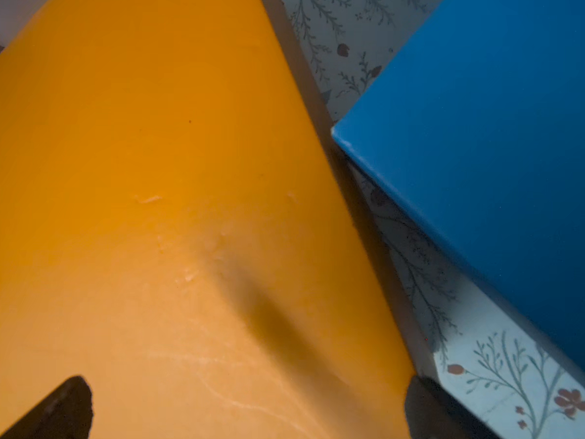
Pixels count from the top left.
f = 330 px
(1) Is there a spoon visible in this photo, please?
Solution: No, there is no spoon in view.
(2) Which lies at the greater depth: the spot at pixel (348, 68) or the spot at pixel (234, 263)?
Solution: spot at pixel (348, 68)
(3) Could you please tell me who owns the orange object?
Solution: I'm afraid I can't tell who owns it from the photo.
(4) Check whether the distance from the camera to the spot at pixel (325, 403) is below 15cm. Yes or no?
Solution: yes
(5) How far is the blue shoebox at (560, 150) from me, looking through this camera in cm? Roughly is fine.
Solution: 9
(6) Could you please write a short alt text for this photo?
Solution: Close-up of two smooth, solid-coloured objects on a surface with a plant pattern, with dark gripper tips at the bottom edge.
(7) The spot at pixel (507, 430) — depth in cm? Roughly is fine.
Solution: 20
